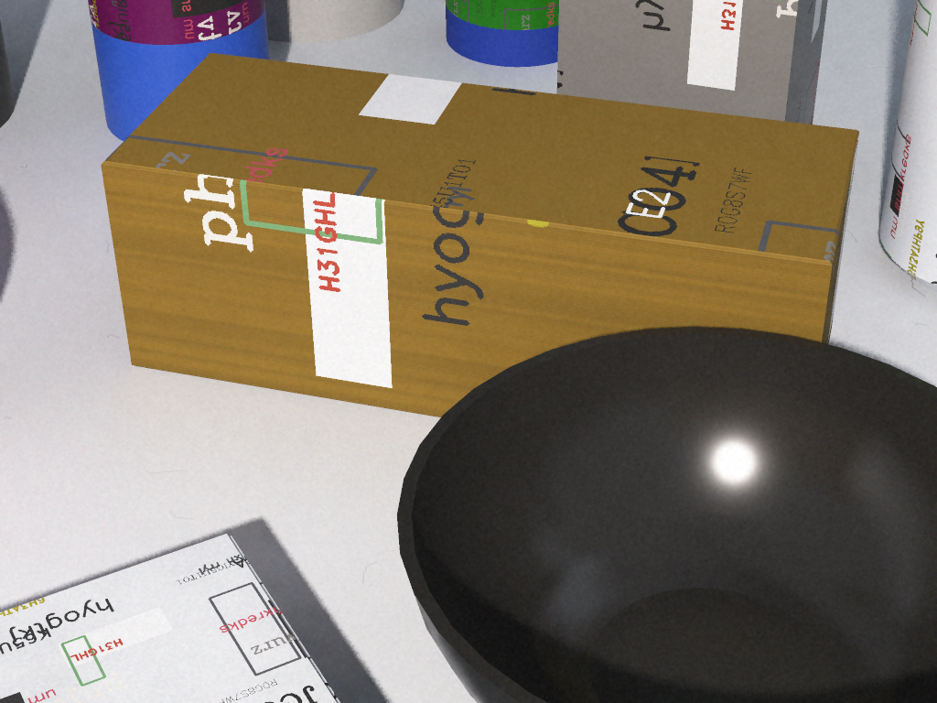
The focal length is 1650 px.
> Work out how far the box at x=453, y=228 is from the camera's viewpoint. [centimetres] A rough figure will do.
Around 41 centimetres.
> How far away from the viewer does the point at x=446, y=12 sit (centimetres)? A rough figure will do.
Around 64 centimetres.
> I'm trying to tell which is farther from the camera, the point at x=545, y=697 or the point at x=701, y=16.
The point at x=701, y=16.
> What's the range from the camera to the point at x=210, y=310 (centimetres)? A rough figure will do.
Around 45 centimetres.
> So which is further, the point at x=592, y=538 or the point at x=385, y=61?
The point at x=385, y=61.
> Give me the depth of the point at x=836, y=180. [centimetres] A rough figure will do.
Around 42 centimetres.
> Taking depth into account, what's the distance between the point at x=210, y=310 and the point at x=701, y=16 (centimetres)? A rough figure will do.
Around 17 centimetres.
